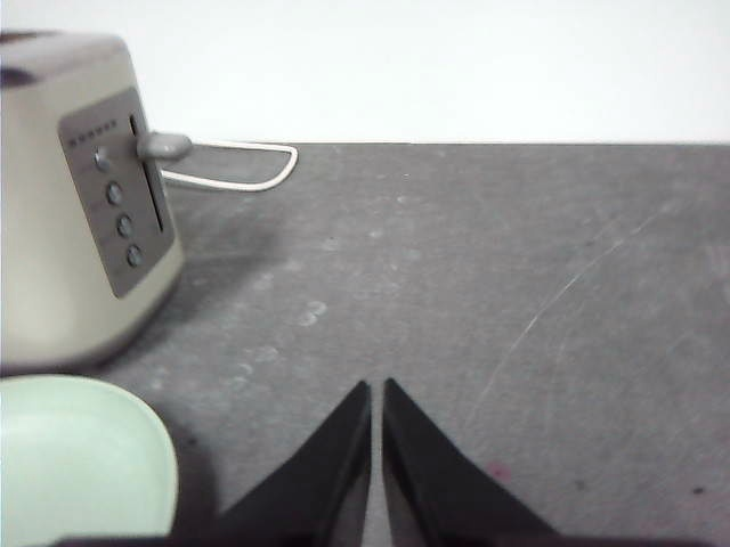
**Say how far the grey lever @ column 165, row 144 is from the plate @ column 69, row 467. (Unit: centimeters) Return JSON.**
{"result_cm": 19.0}

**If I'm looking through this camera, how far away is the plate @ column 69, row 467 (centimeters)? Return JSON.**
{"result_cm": 26.0}

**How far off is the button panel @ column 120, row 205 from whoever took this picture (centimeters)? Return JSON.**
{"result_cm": 31.1}

